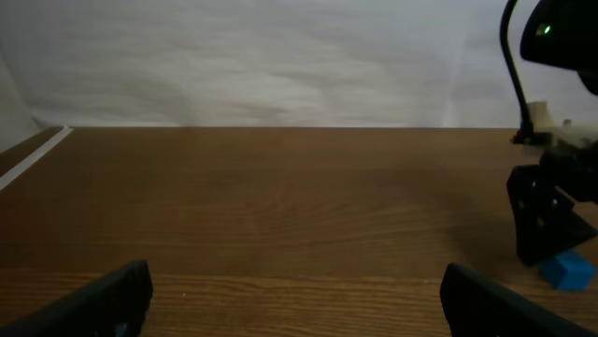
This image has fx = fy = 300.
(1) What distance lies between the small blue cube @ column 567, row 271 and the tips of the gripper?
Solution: Around 317 mm to the small blue cube @ column 567, row 271.
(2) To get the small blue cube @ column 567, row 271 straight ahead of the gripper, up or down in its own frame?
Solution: To aim directly at the small blue cube @ column 567, row 271, the end effector must shift, in its own frame, down.
